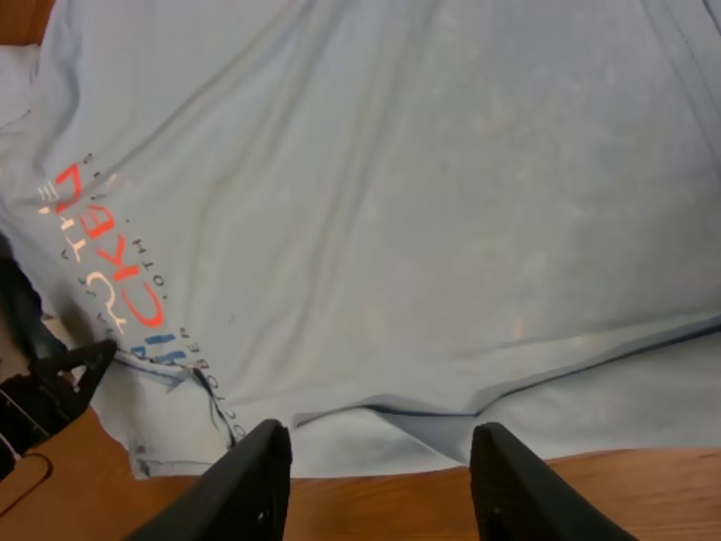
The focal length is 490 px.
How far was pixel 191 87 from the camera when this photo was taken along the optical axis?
1.045 feet

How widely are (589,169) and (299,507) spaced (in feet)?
1.273

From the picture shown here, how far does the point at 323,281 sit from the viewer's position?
0.319 meters

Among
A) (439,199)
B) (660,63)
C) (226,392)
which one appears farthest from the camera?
(226,392)

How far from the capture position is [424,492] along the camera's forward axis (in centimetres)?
34.2

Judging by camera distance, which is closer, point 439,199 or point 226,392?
point 439,199

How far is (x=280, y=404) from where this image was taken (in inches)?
15.83

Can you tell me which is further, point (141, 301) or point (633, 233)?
point (141, 301)

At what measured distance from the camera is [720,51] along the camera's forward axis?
6.49 inches

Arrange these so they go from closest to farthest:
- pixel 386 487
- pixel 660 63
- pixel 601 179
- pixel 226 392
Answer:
1. pixel 660 63
2. pixel 601 179
3. pixel 386 487
4. pixel 226 392

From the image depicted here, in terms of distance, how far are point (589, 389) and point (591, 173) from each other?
0.357 feet

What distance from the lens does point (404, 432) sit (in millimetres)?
325

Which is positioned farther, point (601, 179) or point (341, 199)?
point (341, 199)

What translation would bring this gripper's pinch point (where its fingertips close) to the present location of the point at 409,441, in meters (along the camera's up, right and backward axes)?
(-0.081, 0.030, -0.234)

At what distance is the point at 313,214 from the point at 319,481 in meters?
0.240

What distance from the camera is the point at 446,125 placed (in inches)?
9.13

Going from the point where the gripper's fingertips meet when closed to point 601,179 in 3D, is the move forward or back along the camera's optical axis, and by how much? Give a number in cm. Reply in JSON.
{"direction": "forward", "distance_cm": 10.7}

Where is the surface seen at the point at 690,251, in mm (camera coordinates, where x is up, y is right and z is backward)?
(8, 135, -193)

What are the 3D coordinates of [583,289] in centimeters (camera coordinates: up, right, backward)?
(-0.9, 10.5, -22.4)

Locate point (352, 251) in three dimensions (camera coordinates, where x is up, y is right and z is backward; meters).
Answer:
(0.011, -0.005, -0.296)

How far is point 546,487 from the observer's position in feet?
0.211

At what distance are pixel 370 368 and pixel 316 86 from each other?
0.587ft

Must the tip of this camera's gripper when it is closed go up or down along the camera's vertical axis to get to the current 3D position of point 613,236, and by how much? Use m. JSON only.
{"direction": "up", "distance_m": 0.049}

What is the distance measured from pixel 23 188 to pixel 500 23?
510 mm

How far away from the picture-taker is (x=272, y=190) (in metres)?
0.314

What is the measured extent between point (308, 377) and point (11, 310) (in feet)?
1.411

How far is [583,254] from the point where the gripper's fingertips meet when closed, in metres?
0.164
